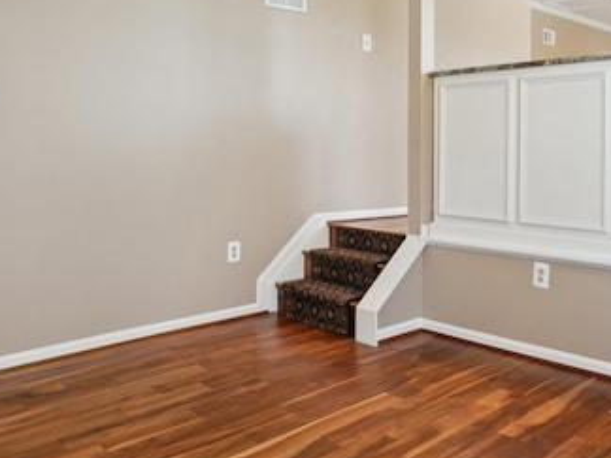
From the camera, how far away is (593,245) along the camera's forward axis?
120 inches

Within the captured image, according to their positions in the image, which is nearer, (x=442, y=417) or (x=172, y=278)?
(x=442, y=417)

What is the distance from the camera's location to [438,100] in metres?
3.78

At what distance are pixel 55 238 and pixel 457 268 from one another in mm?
2190

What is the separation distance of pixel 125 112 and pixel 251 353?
1509 millimetres

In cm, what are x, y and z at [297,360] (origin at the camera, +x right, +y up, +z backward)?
(-3, -68, -341)

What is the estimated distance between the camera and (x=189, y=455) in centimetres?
243

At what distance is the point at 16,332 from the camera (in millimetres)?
3478

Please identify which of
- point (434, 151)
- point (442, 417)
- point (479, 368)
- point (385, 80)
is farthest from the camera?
point (385, 80)

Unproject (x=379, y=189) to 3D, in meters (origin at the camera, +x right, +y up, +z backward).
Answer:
(0.60, 0.32, -5.05)

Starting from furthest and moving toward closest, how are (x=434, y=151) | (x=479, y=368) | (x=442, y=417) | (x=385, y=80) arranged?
(x=385, y=80)
(x=434, y=151)
(x=479, y=368)
(x=442, y=417)

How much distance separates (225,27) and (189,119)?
0.63m

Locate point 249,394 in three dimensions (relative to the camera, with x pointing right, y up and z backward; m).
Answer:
(-0.24, -0.74, -2.97)

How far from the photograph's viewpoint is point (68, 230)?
142 inches

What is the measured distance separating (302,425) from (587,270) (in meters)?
1.57

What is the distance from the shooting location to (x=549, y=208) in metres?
3.24

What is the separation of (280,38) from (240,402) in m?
2.45

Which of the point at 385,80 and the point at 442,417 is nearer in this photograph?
the point at 442,417

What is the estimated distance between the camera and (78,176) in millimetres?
3597

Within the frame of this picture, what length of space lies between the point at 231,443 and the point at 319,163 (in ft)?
8.16

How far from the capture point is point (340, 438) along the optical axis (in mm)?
2501

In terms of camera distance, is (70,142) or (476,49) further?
(476,49)

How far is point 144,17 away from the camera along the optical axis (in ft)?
12.2
